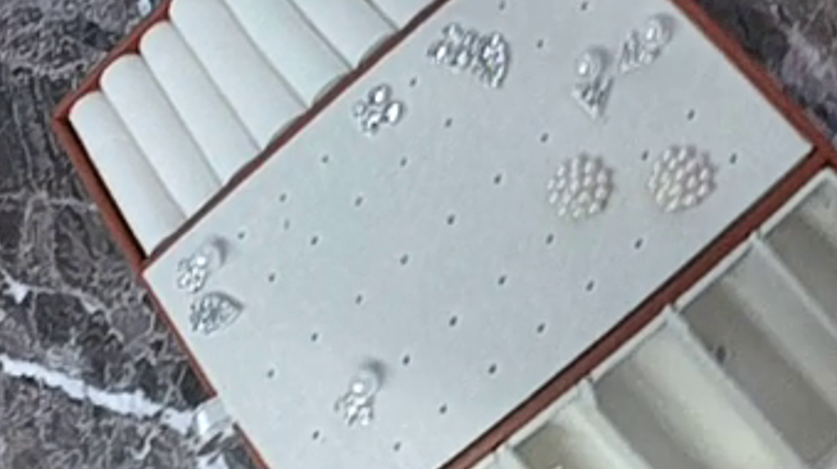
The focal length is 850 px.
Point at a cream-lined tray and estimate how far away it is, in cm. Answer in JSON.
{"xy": [539, 297], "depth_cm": 18.9}
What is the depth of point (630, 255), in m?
0.186
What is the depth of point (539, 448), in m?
0.187
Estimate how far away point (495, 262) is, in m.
0.193
